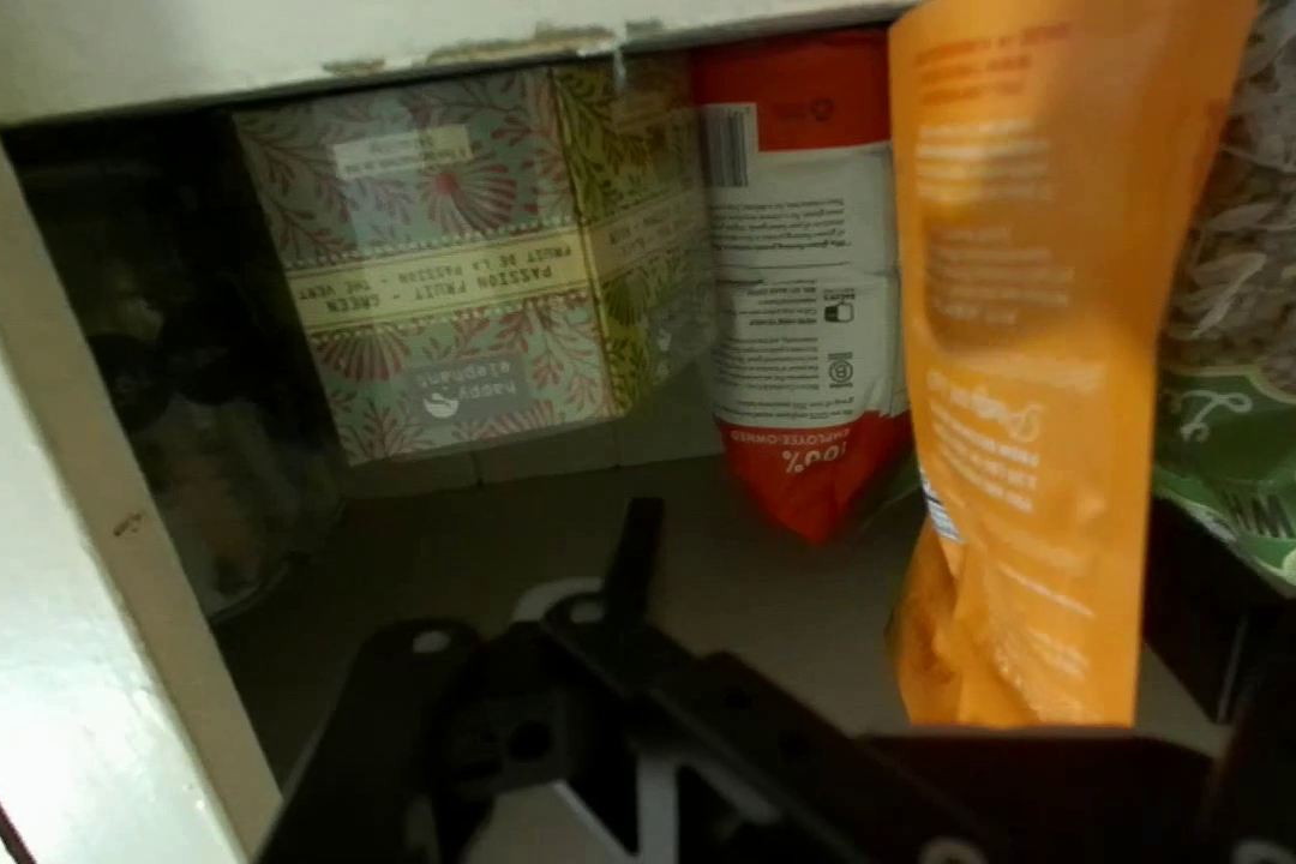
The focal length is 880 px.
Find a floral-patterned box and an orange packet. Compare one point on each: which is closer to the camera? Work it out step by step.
Floral-patterned box: pixel (483, 202), depth ≈ 21.8 cm
Orange packet: pixel (1059, 94), depth ≈ 13.3 cm
Comparison: 13.3 < 21.8
Answer: orange packet
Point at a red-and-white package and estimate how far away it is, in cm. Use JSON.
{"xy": [808, 382], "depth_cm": 31.9}
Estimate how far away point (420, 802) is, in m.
0.083
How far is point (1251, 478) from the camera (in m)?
0.220
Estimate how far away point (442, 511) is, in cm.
49.5
